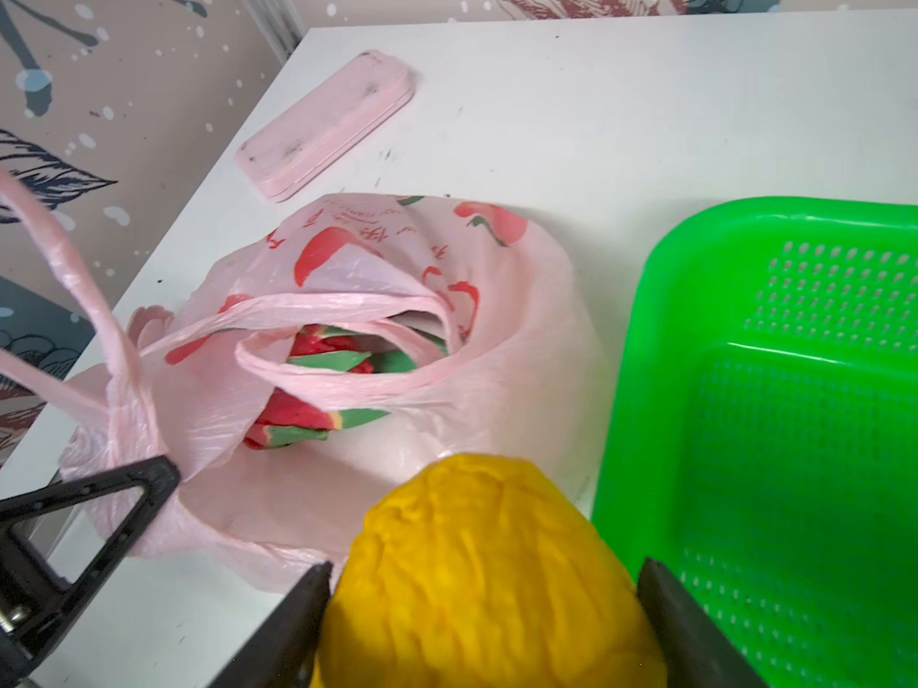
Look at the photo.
(1) Kindly provide the distance between the yellow fruit at (487, 627) and the bright green perforated plastic basket at (862, 469). Answer in a sentence.
Solution: Between the yellow fruit at (487, 627) and the bright green perforated plastic basket at (862, 469), the distance is 0.287 meters.
(2) How long is the pink case, measured along its longest visible side? Tell me briefly.
Solution: End to end, the pink case spans about 0.203 meters.
(3) Which is closer to where the photo was taken from, the pink case or the bright green perforated plastic basket? Answer in a sentence.
Solution: In this photo, of the pink case and the bright green perforated plastic basket, the one closer to the camera is the bright green perforated plastic basket.
